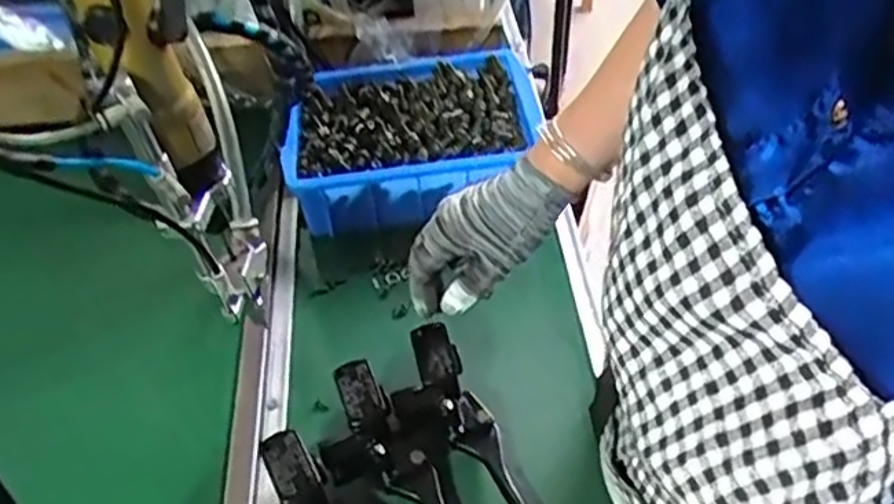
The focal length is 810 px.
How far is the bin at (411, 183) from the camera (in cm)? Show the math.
Opposite edges: (280, 158), (543, 119)
Actual span ≈ 26.4 cm
Span in the image = sqrt((543 - 280)^2 + (158 - 119)^2) = 266 px
Depth = focal length * actual span / span in the image = 810 * 26.4 / 266 = 80.4 cm
